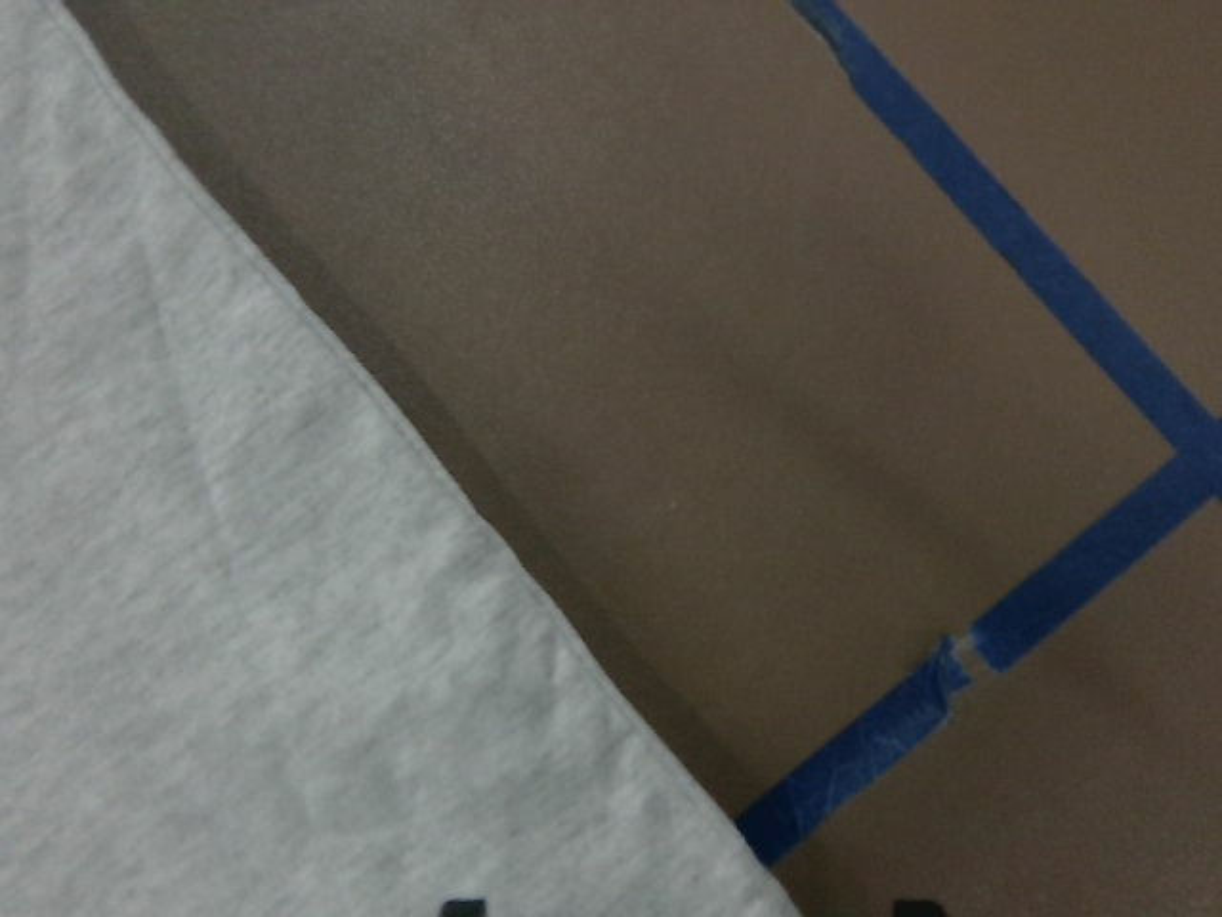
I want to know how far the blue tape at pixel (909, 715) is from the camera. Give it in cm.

about 16.0 centimetres

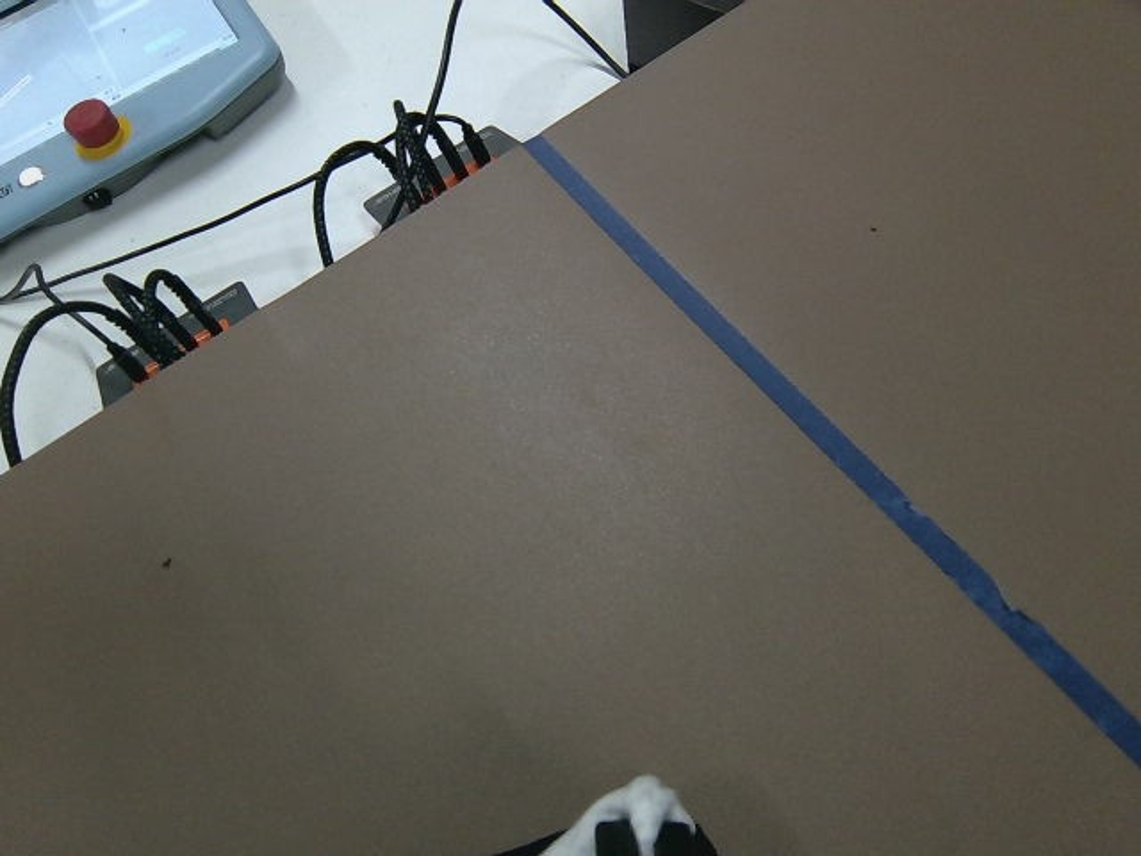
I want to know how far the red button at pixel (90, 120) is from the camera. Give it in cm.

about 51.0 centimetres

